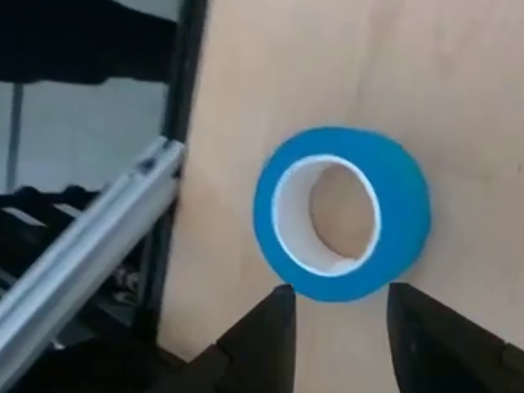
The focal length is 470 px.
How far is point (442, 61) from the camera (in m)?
0.16
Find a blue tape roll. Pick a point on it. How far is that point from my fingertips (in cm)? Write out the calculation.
Where the fingertips would meet: pixel (340, 303), depth ≈ 10.9 cm
Blue tape roll: pixel (332, 278), depth ≈ 16.1 cm
Ahead = object depth − fingertip depth = 16.1 − 10.9 = 5.2 cm
Right of the fingertips ≈ 0.3 cm
Down from the fingertips ≈ 0.0 cm
Total distance = √(ahead² + right² + down²) = √(5.2² + 0.3² + 0.0²) = 5.2 cm
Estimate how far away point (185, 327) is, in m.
0.24
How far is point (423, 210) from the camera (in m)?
0.16
